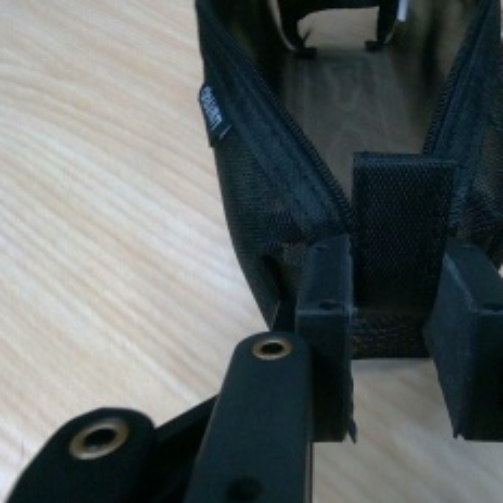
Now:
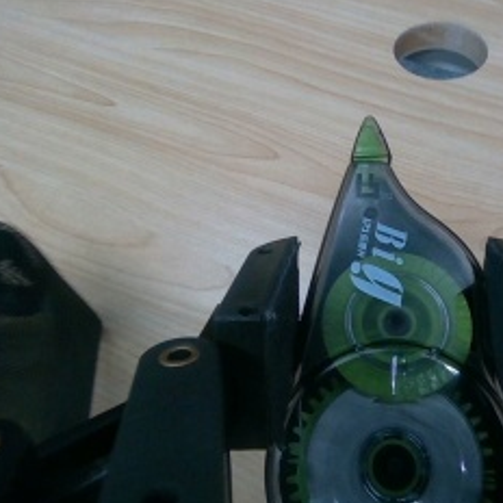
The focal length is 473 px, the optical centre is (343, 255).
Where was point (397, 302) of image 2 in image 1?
out of view
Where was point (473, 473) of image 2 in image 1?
out of view
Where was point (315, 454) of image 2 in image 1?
out of view
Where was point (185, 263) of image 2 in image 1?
out of view
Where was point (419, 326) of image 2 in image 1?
out of view
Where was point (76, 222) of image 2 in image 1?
hidden
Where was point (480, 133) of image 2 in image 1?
out of view
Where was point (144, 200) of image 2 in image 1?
out of view
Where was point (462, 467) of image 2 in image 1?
out of view
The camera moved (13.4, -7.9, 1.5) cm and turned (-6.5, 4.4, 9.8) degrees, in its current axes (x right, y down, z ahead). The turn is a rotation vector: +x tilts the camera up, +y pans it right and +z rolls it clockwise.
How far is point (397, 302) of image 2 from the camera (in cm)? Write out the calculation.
Match in image 1: out of view, so can't triangulate
Estimated depth ≈ 8.3 cm
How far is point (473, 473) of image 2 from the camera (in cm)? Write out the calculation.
Match in image 1: out of view, so can't triangulate
Estimated depth ≈ 7.8 cm
